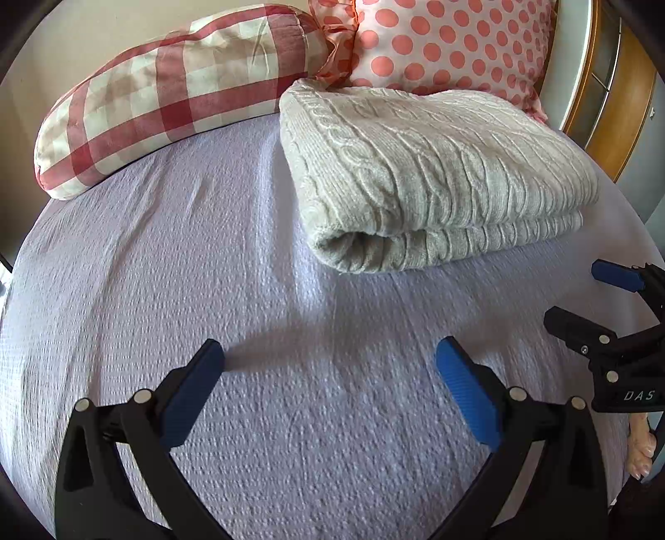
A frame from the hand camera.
[request] I'd like the distance from the camera to the red-and-cream checked pillow near (x=166, y=92). Measure in meters.
[reply] 0.170
[request] Now determine: the lilac bed sheet near (x=166, y=291) or point (x=285, y=398), which is farther from the camera?
[reply] lilac bed sheet near (x=166, y=291)
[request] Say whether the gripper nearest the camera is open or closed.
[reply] The gripper is open.
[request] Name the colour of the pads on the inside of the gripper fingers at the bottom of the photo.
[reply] The pads are blue.
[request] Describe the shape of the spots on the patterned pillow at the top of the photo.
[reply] Round dots
[request] How far into the scene is point (x=410, y=446), counting from the camera (meters)?
[reply] 0.086
